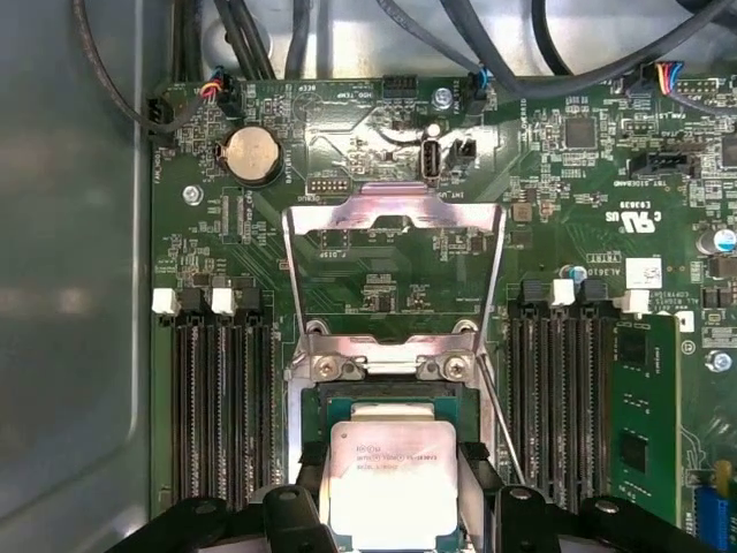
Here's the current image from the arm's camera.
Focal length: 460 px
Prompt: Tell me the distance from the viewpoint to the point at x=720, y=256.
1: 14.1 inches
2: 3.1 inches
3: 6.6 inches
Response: 3: 6.6 inches

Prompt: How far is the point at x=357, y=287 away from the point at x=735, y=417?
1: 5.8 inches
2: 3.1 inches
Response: 1: 5.8 inches

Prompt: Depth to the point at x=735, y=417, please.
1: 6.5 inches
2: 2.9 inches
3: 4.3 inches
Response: 1: 6.5 inches

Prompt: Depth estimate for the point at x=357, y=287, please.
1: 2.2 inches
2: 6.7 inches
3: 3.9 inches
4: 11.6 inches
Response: 2: 6.7 inches

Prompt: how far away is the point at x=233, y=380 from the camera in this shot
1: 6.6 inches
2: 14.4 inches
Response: 1: 6.6 inches

